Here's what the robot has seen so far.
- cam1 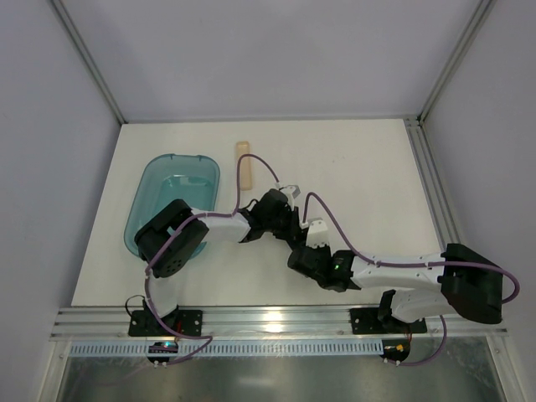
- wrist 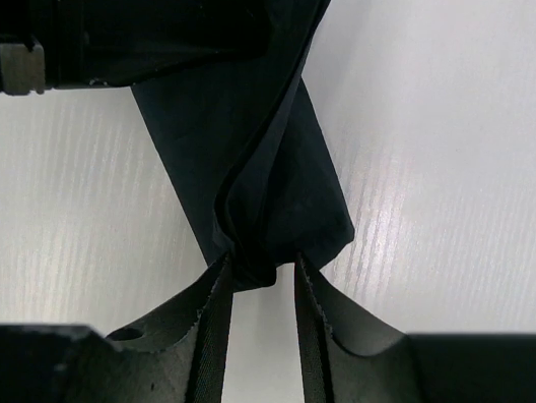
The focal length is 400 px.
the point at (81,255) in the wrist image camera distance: 16.7 cm
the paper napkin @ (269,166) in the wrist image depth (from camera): 16.0 cm
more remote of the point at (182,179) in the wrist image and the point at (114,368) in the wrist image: the point at (182,179) in the wrist image
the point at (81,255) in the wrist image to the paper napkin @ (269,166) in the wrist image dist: 8.8 cm
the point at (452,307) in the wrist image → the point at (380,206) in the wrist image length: 5.7 cm
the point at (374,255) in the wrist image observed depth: 17.0 cm
